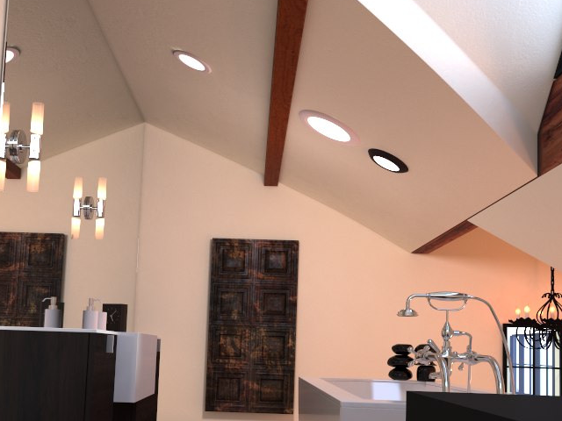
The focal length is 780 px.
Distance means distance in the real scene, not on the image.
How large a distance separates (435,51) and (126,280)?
2.99 meters

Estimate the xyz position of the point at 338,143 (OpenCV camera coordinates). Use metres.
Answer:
(0.31, -0.36, 4.36)

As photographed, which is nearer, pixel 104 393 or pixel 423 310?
pixel 104 393

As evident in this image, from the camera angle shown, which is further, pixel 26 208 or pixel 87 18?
pixel 87 18

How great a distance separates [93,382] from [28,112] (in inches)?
43.4

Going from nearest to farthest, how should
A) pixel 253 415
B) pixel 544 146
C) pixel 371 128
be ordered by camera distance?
pixel 544 146 → pixel 371 128 → pixel 253 415

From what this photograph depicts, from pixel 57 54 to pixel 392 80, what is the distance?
1.43 m

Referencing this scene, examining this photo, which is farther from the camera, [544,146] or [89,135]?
[89,135]

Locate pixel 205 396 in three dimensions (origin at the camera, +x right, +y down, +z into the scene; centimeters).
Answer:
(-56, 137, 562)

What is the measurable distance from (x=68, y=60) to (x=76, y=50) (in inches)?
7.4

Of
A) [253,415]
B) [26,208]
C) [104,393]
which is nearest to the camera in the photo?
[104,393]

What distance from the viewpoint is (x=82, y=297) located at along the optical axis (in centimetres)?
394

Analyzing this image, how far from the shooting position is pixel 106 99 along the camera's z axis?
4.49 meters

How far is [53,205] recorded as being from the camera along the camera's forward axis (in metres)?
3.33

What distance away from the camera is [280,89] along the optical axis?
3.78 metres

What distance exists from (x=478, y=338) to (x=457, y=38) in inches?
127

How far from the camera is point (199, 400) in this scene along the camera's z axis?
561 cm

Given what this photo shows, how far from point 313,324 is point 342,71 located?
2.74 m

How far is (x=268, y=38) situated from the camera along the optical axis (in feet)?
11.3

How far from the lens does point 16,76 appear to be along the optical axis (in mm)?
2809

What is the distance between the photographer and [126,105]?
5.18m

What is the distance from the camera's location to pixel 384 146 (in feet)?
13.3

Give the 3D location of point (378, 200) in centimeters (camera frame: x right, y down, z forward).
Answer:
(62, -6, 504)
